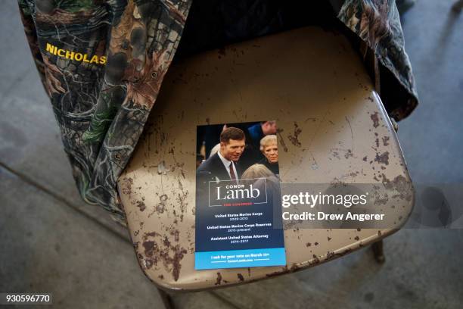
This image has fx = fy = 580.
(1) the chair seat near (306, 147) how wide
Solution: Around 39.0cm, I'd say.
